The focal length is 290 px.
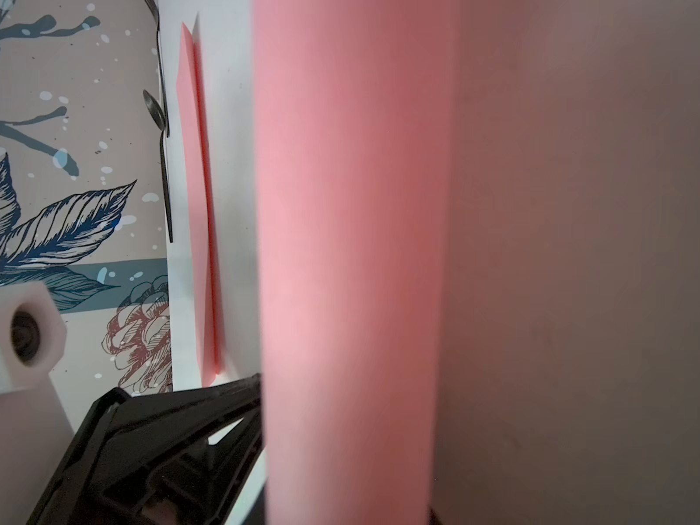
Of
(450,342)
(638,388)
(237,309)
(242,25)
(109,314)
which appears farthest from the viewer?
(109,314)

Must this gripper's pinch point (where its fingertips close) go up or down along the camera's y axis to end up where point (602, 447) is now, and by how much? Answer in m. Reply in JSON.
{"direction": "up", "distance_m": 0.017}

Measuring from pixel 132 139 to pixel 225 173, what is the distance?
0.433 meters

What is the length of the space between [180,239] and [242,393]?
323 millimetres

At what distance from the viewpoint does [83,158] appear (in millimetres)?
469

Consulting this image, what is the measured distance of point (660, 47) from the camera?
1.95 inches

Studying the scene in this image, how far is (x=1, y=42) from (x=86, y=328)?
0.426m

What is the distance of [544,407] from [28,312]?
16.4cm

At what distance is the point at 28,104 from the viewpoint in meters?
0.417

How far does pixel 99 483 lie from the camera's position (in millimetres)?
103

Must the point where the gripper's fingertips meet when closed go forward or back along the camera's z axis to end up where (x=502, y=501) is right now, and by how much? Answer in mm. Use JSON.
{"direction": "back", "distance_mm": 21}

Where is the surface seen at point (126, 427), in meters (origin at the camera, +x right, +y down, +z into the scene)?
(-0.098, 0.067, 0.124)

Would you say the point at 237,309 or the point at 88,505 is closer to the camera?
the point at 88,505

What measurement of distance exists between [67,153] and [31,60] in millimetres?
123

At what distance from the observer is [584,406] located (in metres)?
0.061

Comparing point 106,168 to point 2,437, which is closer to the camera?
point 2,437

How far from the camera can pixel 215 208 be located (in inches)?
9.63

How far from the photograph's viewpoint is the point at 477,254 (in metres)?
0.075

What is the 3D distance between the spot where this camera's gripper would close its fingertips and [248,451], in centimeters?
6.5

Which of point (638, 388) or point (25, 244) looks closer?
point (638, 388)

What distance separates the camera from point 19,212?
1.434 feet

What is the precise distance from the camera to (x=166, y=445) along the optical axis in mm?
113

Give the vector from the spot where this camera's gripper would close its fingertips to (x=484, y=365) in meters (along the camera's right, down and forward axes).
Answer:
(0.038, -0.026, -0.020)

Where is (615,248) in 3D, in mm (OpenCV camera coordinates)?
(48, -2, 56)

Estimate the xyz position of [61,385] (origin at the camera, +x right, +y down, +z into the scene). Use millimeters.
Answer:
(-529, 208, 513)

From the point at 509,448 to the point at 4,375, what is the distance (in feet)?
0.483

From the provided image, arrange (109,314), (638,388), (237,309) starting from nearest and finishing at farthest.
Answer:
(638,388) → (237,309) → (109,314)
